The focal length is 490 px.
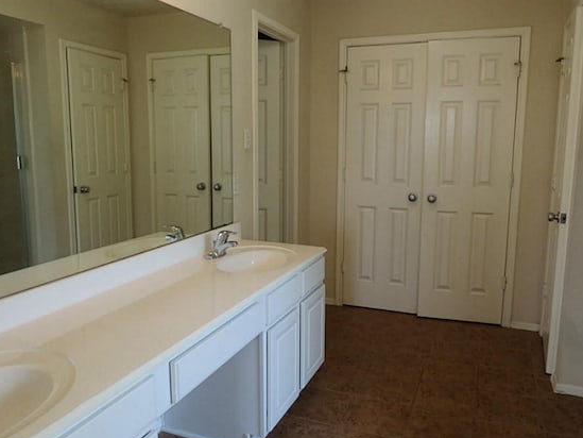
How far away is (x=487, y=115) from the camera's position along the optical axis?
10.9 ft

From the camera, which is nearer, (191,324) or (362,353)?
(191,324)

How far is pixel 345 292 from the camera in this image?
3926 mm

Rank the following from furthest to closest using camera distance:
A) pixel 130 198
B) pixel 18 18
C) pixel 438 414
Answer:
pixel 438 414, pixel 130 198, pixel 18 18

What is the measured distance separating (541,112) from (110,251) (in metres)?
2.84

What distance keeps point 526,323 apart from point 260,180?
85.1 inches

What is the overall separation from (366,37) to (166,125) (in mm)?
2022

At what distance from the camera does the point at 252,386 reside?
6.55 feet

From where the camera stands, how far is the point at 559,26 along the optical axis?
3095mm

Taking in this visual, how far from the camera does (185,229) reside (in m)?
2.29

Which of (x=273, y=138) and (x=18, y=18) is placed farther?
(x=273, y=138)

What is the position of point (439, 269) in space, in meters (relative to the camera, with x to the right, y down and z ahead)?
(1.10, 0.38, 3.61)

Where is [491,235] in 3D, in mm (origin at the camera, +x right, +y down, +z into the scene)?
(1425, 117, 3446)

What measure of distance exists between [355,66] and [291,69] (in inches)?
20.6

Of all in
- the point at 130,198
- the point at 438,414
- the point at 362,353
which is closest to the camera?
the point at 130,198

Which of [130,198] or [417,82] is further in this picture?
[417,82]

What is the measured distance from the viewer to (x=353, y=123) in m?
3.68

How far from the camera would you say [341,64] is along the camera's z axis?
11.9 ft

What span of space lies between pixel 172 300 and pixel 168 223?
1.81 feet

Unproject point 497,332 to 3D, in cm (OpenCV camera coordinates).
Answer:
(145, 80, 341)

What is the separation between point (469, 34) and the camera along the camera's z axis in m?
3.29

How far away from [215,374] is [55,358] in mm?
896

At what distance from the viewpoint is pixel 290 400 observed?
2.23 meters
